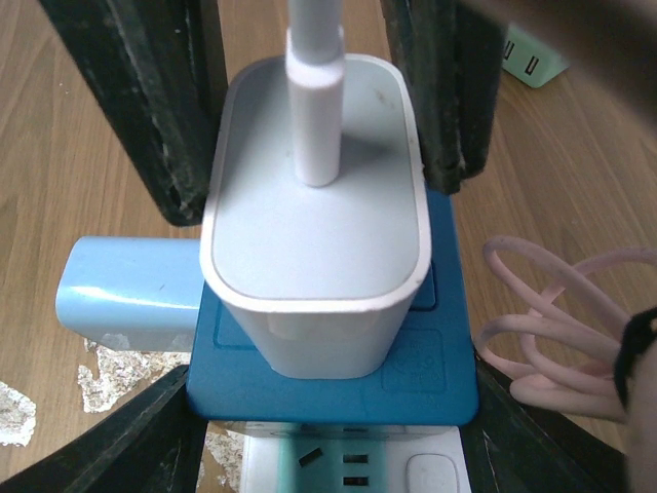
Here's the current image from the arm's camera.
[INFO] depth at the blue adapter at pixel x=334, y=385 (cm): 7.8
[INFO] the white charger plug at pixel x=312, y=237 depth estimate (cm): 4.7
[INFO] depth at the point at x=424, y=152 (cm): 5.1
[INFO] depth to the point at x=569, y=119 (cm): 24.1
